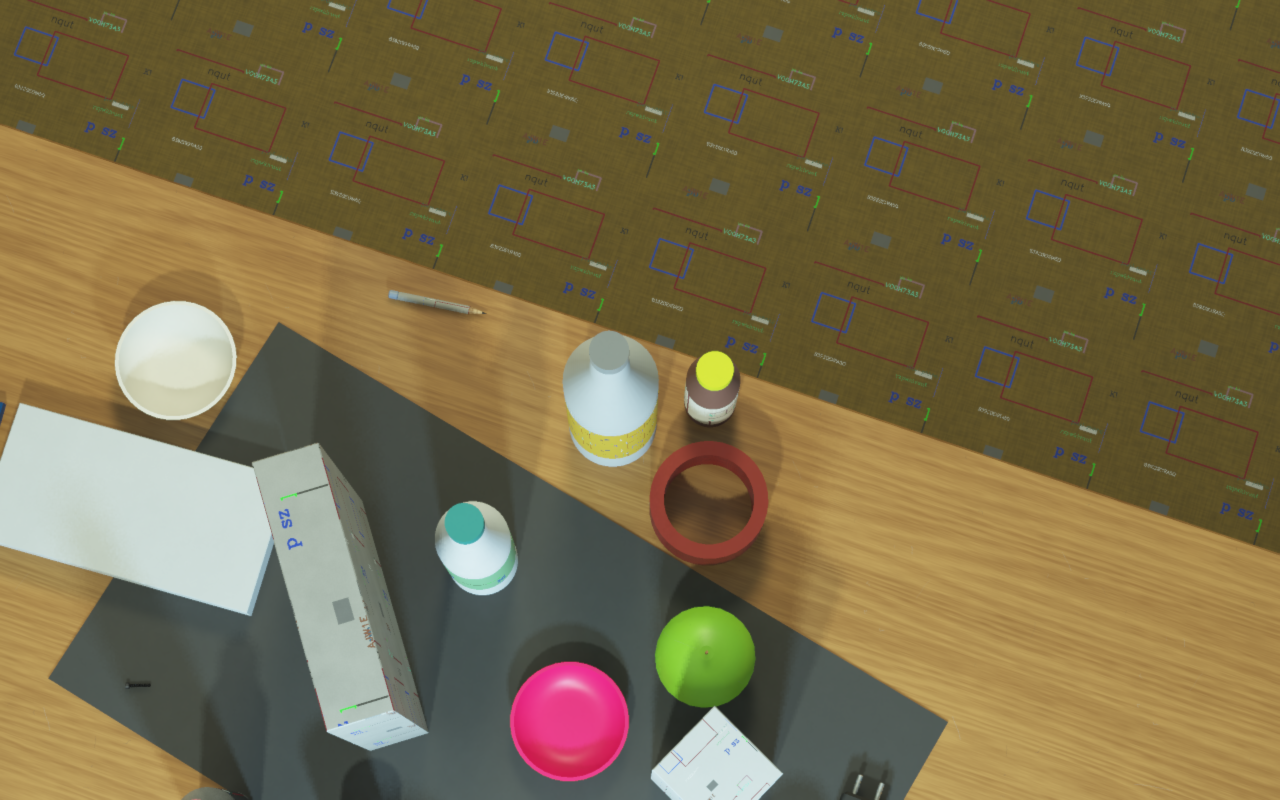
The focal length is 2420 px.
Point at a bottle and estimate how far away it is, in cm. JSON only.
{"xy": [476, 547], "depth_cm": 188.3}
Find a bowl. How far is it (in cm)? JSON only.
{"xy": [569, 721], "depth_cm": 204.1}
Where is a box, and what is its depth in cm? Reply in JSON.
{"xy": [715, 764], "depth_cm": 185.2}
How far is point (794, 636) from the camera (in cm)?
205.9
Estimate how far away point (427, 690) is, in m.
2.05
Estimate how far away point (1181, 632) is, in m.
2.06
